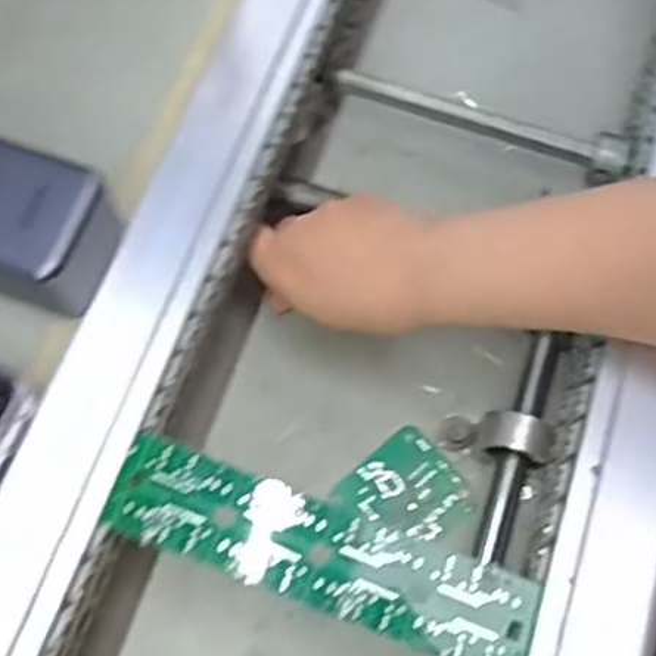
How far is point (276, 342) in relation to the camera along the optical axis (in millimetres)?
514

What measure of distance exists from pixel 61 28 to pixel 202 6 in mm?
74

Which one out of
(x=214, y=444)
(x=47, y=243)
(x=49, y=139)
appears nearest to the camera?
(x=47, y=243)

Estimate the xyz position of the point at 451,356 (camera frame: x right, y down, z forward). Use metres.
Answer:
(0.071, 0.016, 0.525)

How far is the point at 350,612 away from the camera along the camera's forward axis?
38.1 centimetres

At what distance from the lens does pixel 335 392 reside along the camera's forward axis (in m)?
0.513

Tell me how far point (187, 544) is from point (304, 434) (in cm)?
12.8

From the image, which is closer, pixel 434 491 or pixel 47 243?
pixel 47 243

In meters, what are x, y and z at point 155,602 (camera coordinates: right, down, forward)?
(-0.087, 0.139, 0.475)

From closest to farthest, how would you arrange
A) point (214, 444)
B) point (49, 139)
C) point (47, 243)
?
point (47, 243) → point (49, 139) → point (214, 444)

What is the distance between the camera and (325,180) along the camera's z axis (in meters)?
0.565

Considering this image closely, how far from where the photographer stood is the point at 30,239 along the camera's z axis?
37.9cm

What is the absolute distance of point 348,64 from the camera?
572 millimetres

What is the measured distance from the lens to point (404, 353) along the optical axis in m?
0.522

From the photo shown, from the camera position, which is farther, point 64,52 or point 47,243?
point 64,52

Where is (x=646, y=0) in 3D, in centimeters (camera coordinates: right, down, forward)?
(20.6, -21.2, 57.6)

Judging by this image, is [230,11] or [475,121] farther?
[475,121]

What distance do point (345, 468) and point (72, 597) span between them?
16.6cm

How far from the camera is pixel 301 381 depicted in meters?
0.512

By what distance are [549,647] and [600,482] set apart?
71 mm

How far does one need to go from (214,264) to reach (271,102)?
9.2 cm

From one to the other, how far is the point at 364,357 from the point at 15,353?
19.9 cm

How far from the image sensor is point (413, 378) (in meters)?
0.520
